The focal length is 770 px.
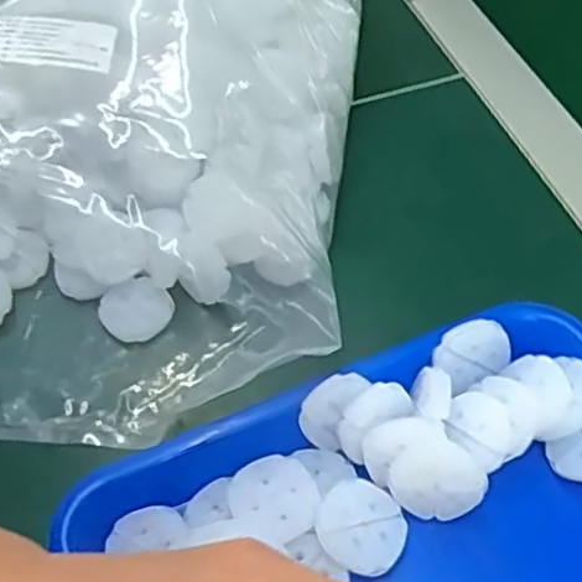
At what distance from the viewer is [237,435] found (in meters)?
0.321

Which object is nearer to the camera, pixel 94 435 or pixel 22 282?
pixel 94 435

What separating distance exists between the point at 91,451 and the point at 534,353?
8.07 inches

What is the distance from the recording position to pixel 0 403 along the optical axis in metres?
0.362

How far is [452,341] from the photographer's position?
13.14 inches

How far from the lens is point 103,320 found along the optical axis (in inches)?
15.31

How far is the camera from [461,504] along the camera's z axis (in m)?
0.305

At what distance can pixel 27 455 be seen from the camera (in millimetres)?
354

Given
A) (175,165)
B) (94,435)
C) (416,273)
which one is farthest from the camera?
(416,273)

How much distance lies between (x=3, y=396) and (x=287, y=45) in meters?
0.241

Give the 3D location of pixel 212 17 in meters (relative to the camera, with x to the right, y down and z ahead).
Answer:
(-0.041, -0.139, 0.402)

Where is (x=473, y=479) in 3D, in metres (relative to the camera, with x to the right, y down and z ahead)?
(0.071, 0.074, 0.298)

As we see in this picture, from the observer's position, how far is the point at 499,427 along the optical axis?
1.034 ft

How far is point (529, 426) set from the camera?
316 millimetres

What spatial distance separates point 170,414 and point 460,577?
5.83 inches

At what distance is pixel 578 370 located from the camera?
327mm

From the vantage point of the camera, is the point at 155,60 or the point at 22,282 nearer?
the point at 155,60

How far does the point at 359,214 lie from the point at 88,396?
0.583 feet

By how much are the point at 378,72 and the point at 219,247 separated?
0.174 m

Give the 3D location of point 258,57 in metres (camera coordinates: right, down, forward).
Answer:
(-0.018, -0.123, 0.414)

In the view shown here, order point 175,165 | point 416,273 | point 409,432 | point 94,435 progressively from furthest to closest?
point 416,273, point 175,165, point 94,435, point 409,432

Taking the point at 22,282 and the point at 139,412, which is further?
the point at 22,282

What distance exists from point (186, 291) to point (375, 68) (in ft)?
0.638
